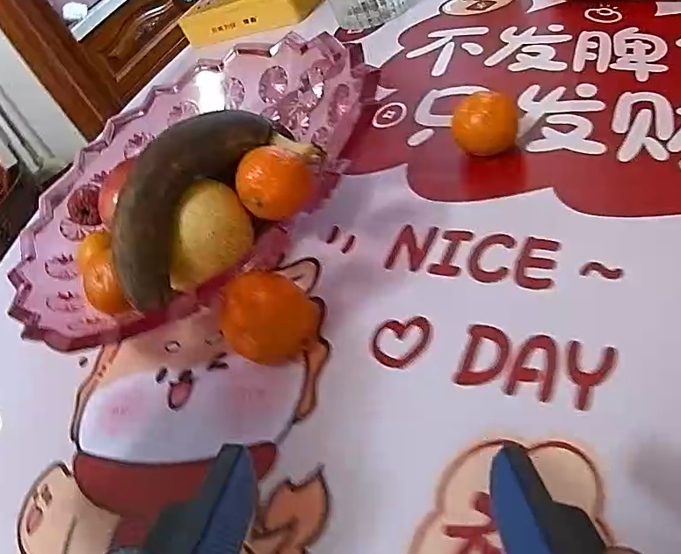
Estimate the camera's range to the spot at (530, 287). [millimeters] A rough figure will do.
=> 249 mm
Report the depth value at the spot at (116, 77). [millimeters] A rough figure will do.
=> 1346 mm
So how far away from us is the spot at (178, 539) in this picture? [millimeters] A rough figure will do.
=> 84 mm
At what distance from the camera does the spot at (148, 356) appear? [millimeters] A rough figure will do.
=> 322 mm
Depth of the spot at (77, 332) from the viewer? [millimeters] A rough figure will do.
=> 270 mm
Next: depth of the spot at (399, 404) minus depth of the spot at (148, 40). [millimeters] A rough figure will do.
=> -1176 mm
